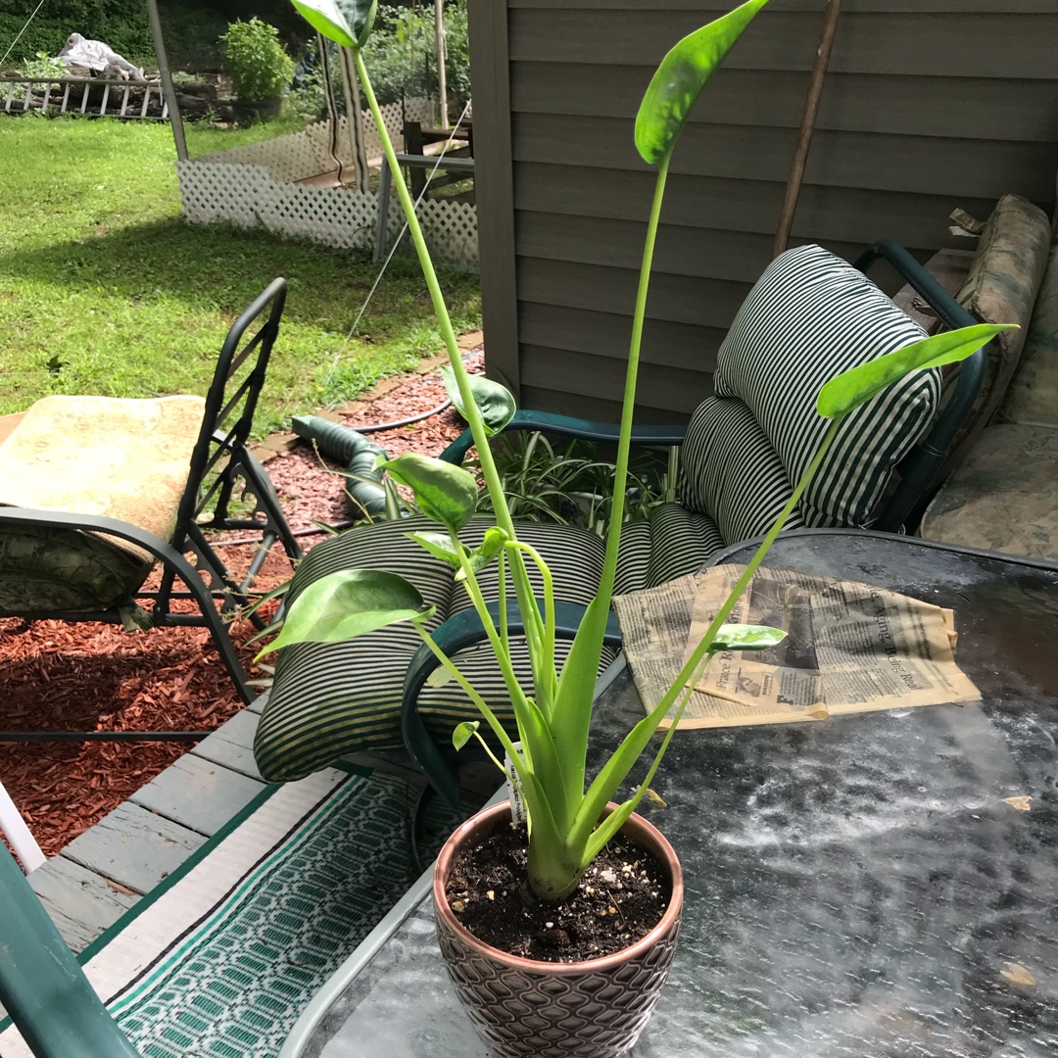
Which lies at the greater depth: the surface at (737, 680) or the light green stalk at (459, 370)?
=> The surface at (737, 680) lies farther out.
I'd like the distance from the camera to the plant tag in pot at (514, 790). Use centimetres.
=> It's 98.3cm away.
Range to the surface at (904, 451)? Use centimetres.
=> 141.1cm.
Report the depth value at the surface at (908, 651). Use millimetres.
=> 1260mm from the camera.
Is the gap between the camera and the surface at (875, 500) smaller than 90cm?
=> no
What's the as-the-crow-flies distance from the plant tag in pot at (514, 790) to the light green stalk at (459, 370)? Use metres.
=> Straight line: 0.289m.
